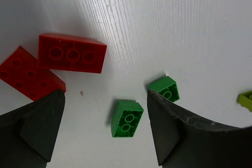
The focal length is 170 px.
<question>How far must you still advance to be level with the green lego near column 126, row 118?</question>
<answer>Approximately 0.7 inches.</answer>
<question>Give me the side offset to the green lego near column 126, row 118, measured from the fingertips.</question>
<answer>Best guess: 1.1 inches right.</answer>
